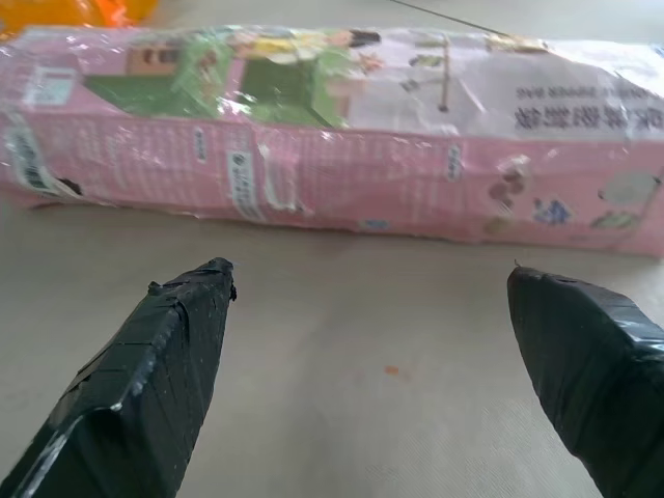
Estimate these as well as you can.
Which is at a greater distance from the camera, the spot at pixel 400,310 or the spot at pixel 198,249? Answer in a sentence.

That's the spot at pixel 198,249.

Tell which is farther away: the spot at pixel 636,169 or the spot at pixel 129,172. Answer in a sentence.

The farther one is the spot at pixel 129,172.

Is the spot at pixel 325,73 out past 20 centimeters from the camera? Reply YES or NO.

NO

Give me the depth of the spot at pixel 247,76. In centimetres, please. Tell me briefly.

About 14.2 centimeters from the camera.

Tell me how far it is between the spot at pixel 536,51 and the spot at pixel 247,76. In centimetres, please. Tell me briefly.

Close to 9.8 centimeters.

